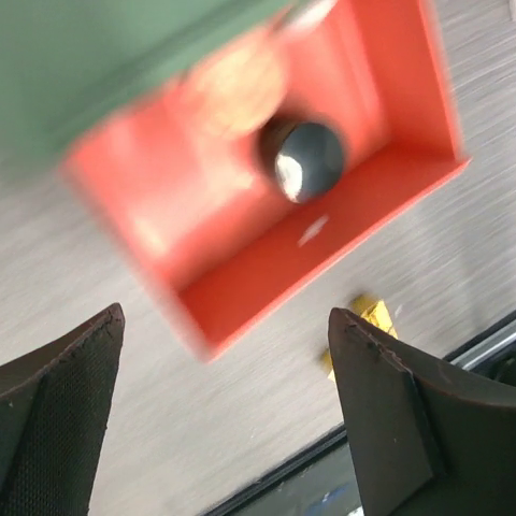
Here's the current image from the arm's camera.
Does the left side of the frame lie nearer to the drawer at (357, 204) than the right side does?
No
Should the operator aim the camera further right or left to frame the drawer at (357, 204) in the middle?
Right
